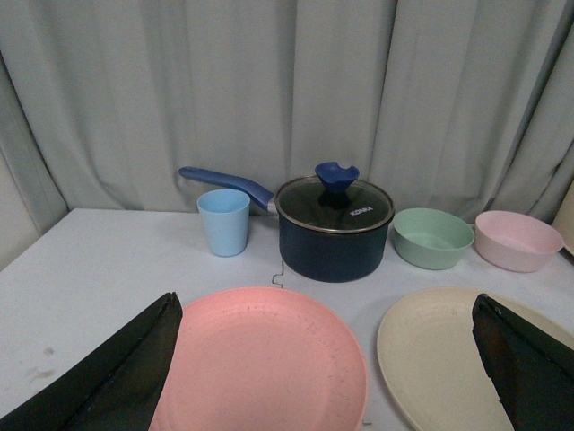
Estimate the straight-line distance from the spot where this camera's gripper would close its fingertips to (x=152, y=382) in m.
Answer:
0.048

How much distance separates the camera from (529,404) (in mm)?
79

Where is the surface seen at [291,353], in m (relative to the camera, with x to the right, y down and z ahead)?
(0.004, 0.146, 0.394)

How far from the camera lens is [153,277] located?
512 millimetres

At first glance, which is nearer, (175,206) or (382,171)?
(382,171)

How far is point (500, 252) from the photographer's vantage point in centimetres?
52.9

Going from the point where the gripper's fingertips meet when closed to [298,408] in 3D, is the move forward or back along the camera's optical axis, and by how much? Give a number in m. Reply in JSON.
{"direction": "forward", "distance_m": 0.238}

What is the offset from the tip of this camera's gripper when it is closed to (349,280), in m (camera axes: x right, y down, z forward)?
(0.079, 0.063, 0.405)

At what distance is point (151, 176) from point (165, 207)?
0.230 feet

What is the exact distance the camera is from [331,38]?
1.523 ft

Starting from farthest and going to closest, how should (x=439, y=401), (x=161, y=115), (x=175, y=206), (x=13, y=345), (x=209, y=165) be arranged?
(x=175, y=206)
(x=209, y=165)
(x=161, y=115)
(x=13, y=345)
(x=439, y=401)

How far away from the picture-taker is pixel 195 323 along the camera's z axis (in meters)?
0.417

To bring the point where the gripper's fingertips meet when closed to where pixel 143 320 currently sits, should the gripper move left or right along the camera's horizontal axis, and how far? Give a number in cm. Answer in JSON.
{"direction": "left", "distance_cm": 4.3}

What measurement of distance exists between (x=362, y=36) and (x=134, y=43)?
305 mm

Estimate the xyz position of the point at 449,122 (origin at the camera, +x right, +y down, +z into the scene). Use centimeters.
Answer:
(24.5, -14.8, 53.6)

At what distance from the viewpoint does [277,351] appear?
1.301 ft

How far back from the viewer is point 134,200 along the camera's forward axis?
25.76 inches

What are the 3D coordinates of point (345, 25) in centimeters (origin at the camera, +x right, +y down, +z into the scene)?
(7.5, -25.1, 45.7)

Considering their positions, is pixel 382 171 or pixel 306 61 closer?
pixel 306 61

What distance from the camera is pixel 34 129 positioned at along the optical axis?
0.562m

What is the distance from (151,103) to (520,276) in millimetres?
605

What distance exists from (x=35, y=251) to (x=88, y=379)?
0.605 meters

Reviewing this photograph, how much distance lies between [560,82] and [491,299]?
548mm

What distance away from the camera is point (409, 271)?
1.746 ft

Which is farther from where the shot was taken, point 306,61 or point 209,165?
point 209,165

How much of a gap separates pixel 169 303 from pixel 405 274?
1.586 feet

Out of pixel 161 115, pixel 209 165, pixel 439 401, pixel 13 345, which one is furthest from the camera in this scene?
pixel 209 165
